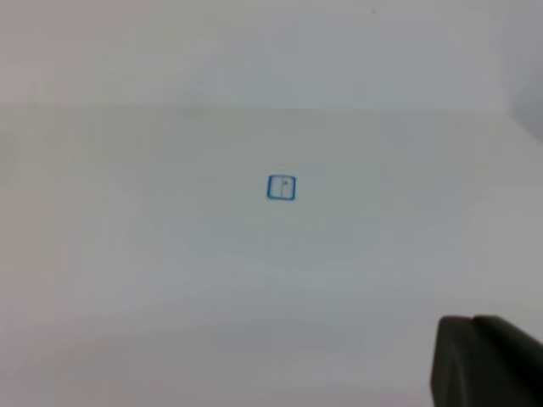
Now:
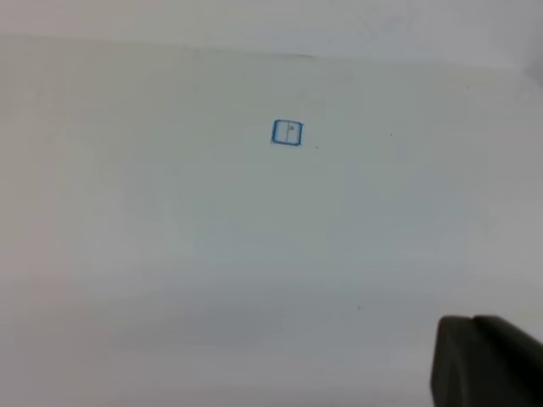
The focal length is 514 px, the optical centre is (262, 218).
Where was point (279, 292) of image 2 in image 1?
[281, 351]
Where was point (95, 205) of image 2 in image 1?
[100, 275]
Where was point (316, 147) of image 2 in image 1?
[309, 199]
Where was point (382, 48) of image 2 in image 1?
[367, 96]
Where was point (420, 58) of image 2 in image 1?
[404, 102]
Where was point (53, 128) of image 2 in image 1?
[58, 199]
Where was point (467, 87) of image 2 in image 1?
[452, 128]
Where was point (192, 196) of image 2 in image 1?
[192, 258]
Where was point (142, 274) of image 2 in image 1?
[148, 342]
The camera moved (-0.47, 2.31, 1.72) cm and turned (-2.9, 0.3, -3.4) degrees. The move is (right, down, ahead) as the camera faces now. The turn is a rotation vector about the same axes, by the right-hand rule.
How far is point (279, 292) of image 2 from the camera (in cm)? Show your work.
Match in image 1: (281, 351)
Lens distortion: small
Corrected for the turn = (281, 351) rotated by (2.9, -0.3, 3.4) degrees = (271, 324)
Disparity in y = 324 - 292 = 32 px
Pixels from centre = 324 - 218 = 106 px
Depth = (focal length * move down - pixels from centre * move ahead) / disparity = (514 * 2.31 - 106 * 1.72) / 32 = (1187.34 - 182.32) / 32 = 1005.02 / 32 = 31.4 cm
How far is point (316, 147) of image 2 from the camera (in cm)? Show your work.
Match in image 1: (309, 199)
Lens distortion: small
Corrected for the turn = (309, 199) rotated by (2.9, -0.3, 3.4) degrees = (308, 176)
Disparity in y = 176 - 147 = 29 px
Pixels from centre = 176 - 218 = -42 px
Depth = (focal length * move down - pixels from centre * move ahead) / disparity = (514 * 2.31 - (-42) * 1.72) / 29 = (1187.34 - (-72.24)) / 29 = 1259.58 / 29 = 43.4 cm
